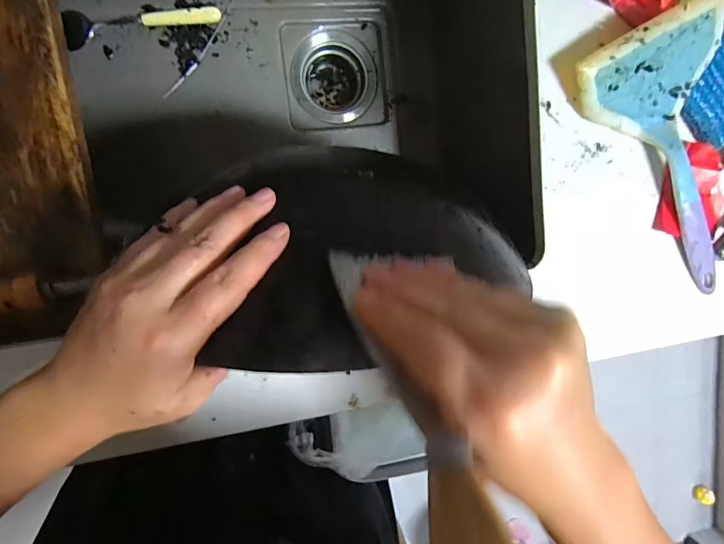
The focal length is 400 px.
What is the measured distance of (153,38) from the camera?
1.509 ft

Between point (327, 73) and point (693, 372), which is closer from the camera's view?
point (327, 73)

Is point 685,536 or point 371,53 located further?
point 685,536

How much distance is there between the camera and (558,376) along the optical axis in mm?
142

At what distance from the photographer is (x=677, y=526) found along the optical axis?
1.720m

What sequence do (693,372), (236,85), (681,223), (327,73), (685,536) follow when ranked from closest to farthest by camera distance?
1. (681,223)
2. (236,85)
3. (327,73)
4. (693,372)
5. (685,536)

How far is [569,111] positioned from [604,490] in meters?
0.284

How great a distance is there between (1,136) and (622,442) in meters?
2.166

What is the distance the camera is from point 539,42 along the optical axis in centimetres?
32.1

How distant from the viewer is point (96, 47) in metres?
0.445

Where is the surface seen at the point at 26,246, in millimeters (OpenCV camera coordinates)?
(-261, -20, 315)

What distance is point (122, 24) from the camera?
0.450m

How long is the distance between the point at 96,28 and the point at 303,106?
23.4cm

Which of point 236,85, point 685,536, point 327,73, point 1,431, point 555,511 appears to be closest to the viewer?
point 555,511

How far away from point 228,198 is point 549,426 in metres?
0.201

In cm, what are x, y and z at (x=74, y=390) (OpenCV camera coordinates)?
(-14.3, 5.9, 20.1)

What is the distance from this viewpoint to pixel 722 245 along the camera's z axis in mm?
368

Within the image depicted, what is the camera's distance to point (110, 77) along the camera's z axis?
45.4 cm

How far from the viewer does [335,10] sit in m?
0.493

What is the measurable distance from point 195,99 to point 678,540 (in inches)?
94.39

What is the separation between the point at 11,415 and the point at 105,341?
6.1 cm

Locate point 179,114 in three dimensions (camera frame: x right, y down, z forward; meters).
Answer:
(-0.215, -0.185, 0.477)

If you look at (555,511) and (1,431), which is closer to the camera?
(555,511)
